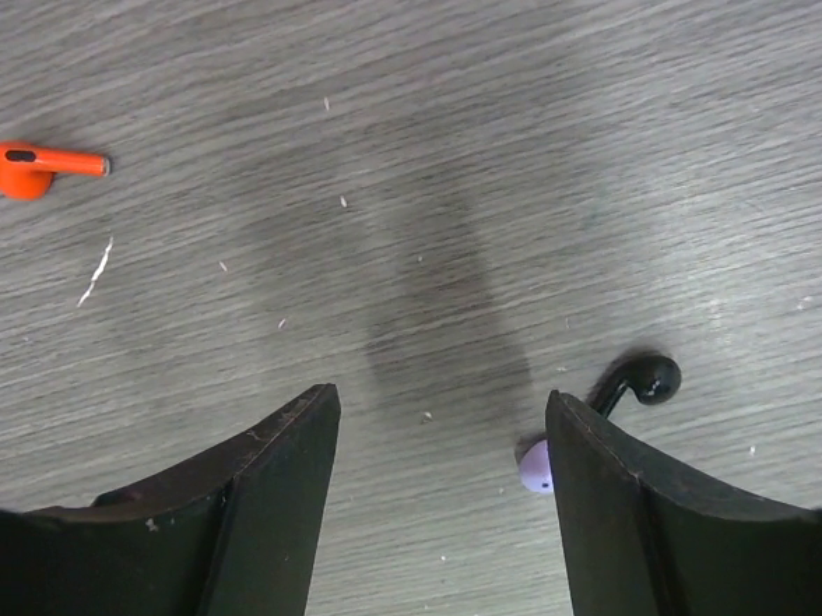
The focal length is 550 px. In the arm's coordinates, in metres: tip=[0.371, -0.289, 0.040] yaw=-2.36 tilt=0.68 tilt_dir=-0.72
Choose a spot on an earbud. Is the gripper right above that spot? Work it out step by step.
Earbud: pixel (30, 166)
Spot straight below the gripper: (444, 377)
Error right in the picture ≈ -0.118 m
Error up in the picture ≈ 0.063 m
Picture right, in the arm's axes = (cos(yaw), sin(yaw)) = (cos(-2.36), sin(-2.36)) = (-0.710, -0.704)
Picture up, in the arm's axes = (-sin(yaw), cos(yaw)) = (0.704, -0.710)
Move = error right * picture right + error up * picture up = -0.118 * (-0.710, -0.704) + 0.063 * (0.704, -0.710) = (0.128, 0.038) m
New position = tip + move = (0.371, -0.289) + (0.128, 0.038) = (0.499, -0.251) m
Distance to move = sqrt(0.128^2 + 0.038^2) = 0.134 m
Lined up (within 0.02 m)? 0.134 >= 0.02, so no
